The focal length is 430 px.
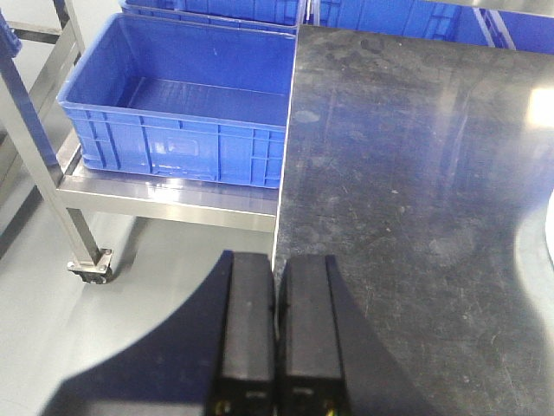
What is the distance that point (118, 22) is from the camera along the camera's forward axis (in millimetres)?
954

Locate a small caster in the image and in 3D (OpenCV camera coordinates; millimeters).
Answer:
[91,270], at (-436, 205, 1071)

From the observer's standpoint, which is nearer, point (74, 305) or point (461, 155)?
point (461, 155)

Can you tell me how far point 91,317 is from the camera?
1085 millimetres

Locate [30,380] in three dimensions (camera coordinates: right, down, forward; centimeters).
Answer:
(-53.1, 43.3, 97.2)

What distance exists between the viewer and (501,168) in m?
0.38

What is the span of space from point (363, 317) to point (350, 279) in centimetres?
20.9

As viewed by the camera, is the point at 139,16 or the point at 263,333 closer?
the point at 263,333

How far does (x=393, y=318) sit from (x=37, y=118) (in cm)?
66.3

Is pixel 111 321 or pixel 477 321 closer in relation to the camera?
pixel 477 321

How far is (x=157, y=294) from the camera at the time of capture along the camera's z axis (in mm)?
1139

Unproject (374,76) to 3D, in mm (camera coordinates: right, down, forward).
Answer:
(115, -119, 460)

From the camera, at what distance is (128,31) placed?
0.98 meters

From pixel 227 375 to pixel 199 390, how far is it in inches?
0.58

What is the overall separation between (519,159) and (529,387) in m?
0.21

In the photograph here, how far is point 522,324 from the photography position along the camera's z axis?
28.1cm

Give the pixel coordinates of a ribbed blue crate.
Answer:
(172, 113)

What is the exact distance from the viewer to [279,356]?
84mm

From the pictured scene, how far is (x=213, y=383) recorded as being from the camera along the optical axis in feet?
0.22
